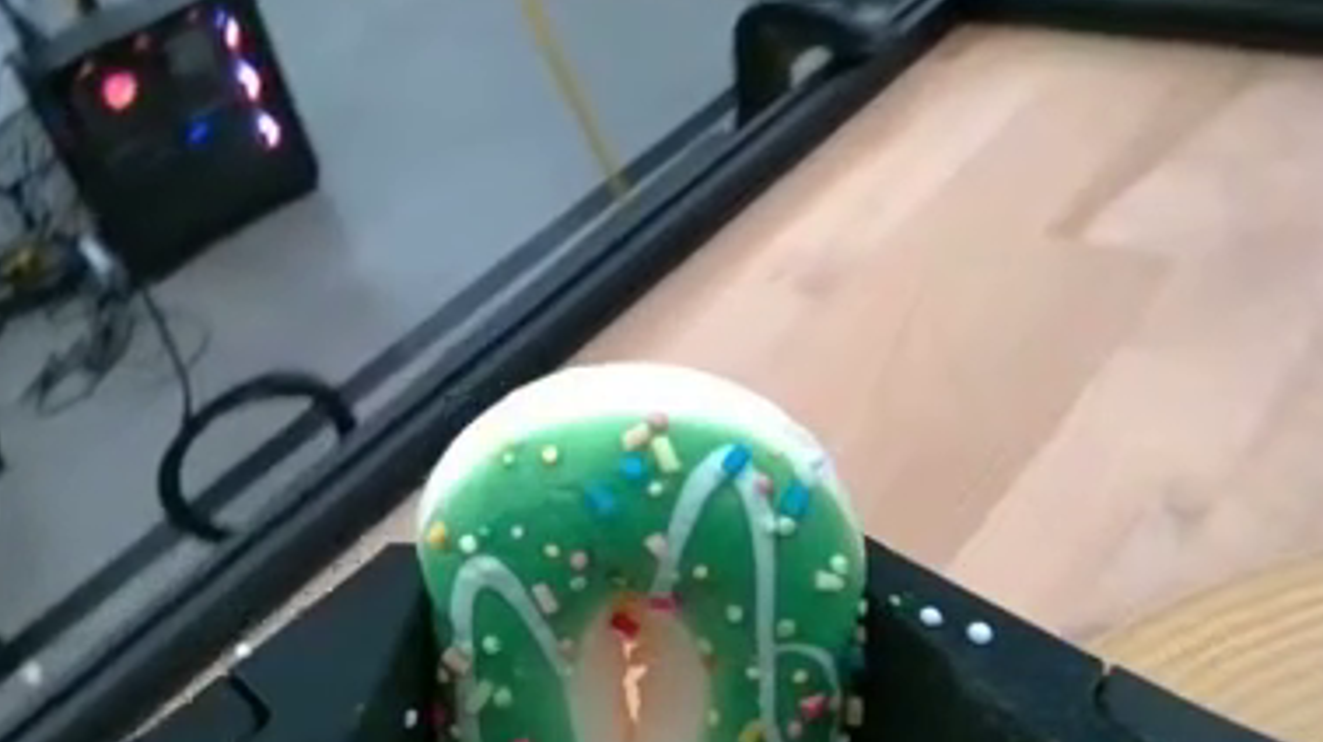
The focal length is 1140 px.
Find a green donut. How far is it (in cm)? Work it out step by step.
Location: (635, 526)
Edge pixels: (439, 670), (852, 670)
Apparent size = 852 - 439 = 413 px
Actual size ≈ 3.2 cm
Depth = focal length × actual size / apparent size = 1140 × 3.2 / 413 = 8.8 cm
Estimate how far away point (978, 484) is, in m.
0.330
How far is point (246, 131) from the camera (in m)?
2.490
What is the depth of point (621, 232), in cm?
45.6
